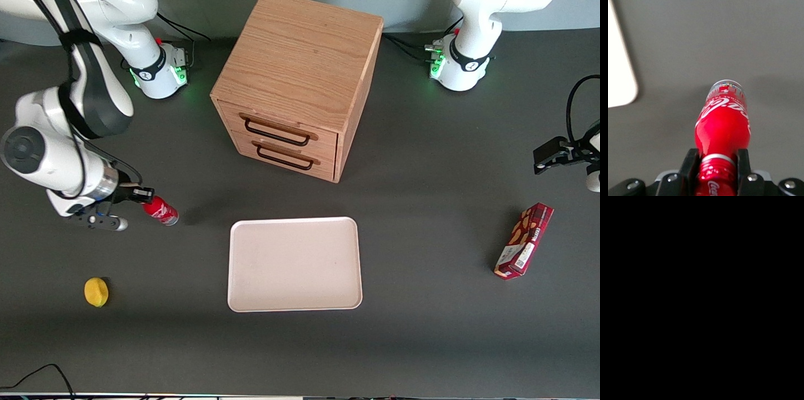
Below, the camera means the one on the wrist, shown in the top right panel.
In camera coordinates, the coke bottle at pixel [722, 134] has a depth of 15.8 centimeters.
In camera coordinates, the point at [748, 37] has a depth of 35.9 centimeters.
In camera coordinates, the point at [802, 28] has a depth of 34.3 centimeters.
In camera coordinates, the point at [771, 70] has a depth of 37.1 centimeters.
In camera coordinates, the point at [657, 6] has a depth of 36.1 centimeters.
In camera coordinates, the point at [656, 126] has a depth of 42.7 centimeters.
